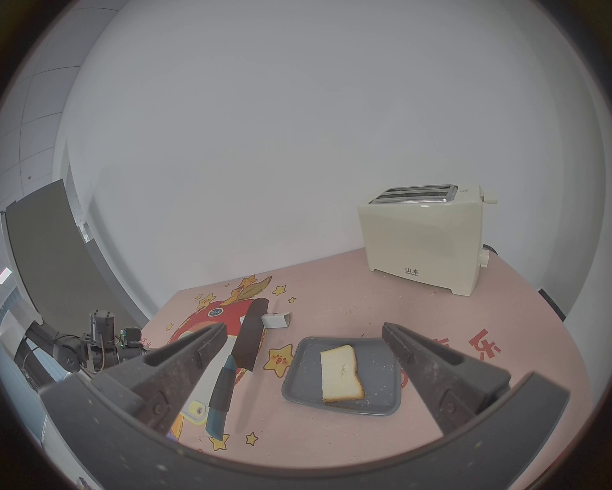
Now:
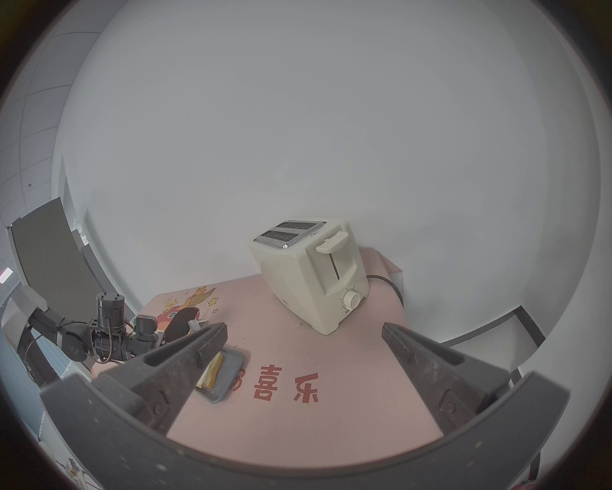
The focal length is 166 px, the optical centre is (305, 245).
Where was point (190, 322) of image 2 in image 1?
[264, 317]
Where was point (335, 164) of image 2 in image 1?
[428, 140]
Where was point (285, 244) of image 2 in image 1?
[443, 198]
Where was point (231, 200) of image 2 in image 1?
[313, 166]
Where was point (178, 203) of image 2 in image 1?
[232, 170]
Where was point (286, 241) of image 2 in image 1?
[439, 196]
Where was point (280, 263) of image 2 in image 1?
[452, 214]
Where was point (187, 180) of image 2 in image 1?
[252, 140]
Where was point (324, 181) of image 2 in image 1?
[418, 154]
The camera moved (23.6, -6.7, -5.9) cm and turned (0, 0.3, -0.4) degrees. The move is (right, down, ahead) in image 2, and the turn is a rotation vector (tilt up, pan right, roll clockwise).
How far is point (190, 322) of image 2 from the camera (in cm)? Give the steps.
Match in image 1: (264, 317)
Lens distortion: too large to triangulate
Depth by eye ≈ 37.4 cm
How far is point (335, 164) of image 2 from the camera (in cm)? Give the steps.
Match in image 1: (428, 140)
Lens distortion: too large to triangulate
Depth by eye ≈ 37.7 cm
